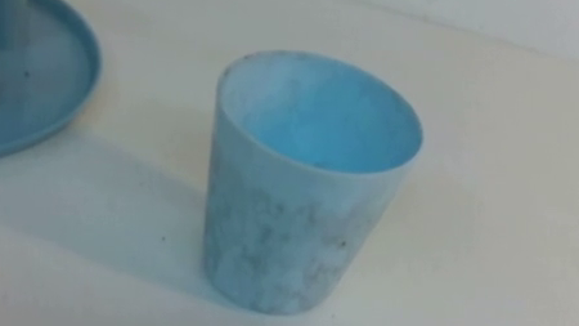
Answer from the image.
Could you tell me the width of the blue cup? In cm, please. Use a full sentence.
Side to side, the width of the blue cup is about 7.1 centimetres.
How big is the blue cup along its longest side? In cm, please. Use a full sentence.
The true length of the blue cup, not its pixel size, is 10.7 centimetres.
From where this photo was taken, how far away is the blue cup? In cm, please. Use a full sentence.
The blue cup sits 27.1 centimetres from the camera.
